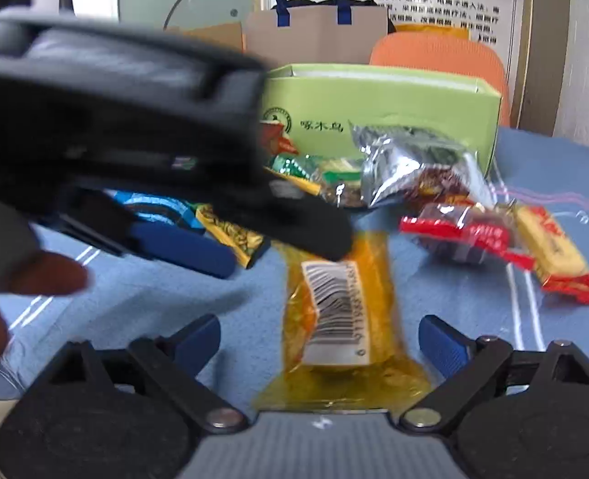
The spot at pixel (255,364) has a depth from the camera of 16 cm.
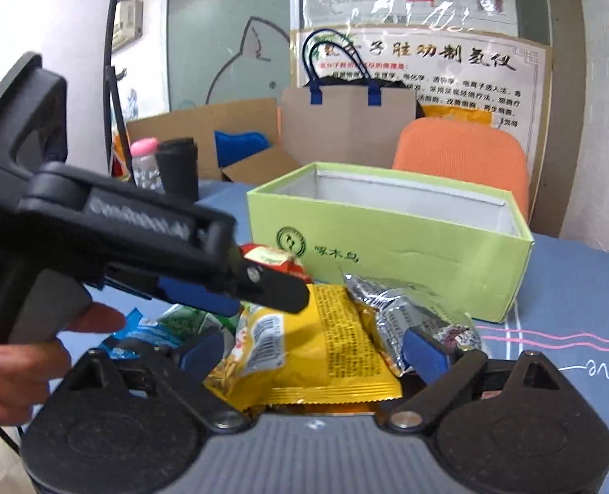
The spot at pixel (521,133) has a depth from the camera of 80 cm.
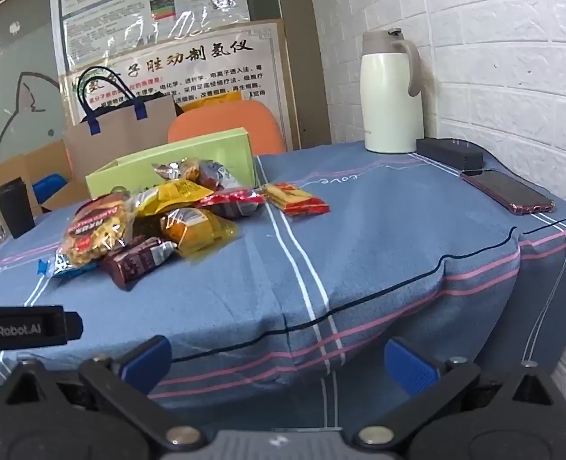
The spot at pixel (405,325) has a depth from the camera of 25 cm.
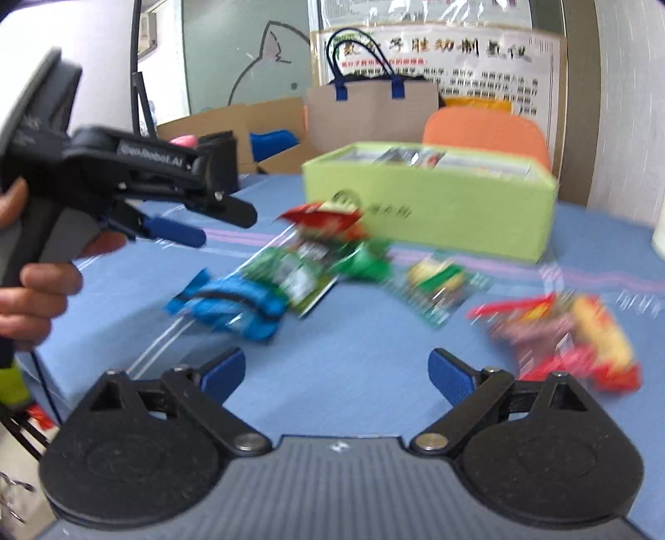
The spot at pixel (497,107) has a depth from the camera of 87 cm.
